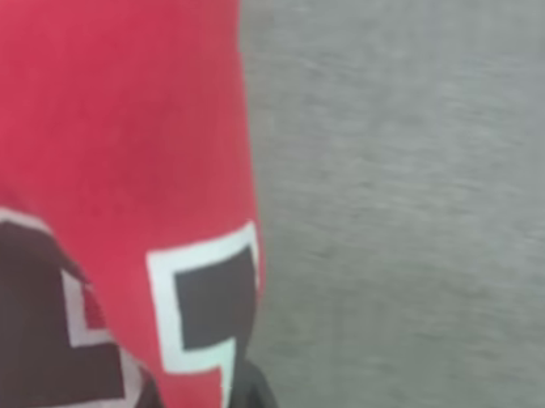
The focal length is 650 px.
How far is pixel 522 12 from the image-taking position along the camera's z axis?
209mm

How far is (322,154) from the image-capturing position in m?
0.187

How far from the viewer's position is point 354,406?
17.1 cm

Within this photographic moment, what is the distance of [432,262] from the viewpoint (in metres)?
0.184

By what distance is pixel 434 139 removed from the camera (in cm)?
19.3

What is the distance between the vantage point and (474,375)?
178 millimetres

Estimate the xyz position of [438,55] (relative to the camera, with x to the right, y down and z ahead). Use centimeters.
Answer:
(4.8, -4.3, 20.1)

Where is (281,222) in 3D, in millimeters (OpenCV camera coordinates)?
(2, 5, 180)

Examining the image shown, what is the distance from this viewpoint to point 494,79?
20.1 cm

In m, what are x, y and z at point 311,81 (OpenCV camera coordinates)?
(0.011, -0.035, 0.193)

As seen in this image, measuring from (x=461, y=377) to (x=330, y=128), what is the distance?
0.077 m

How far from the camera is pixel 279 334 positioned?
0.567 feet

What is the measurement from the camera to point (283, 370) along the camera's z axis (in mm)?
171
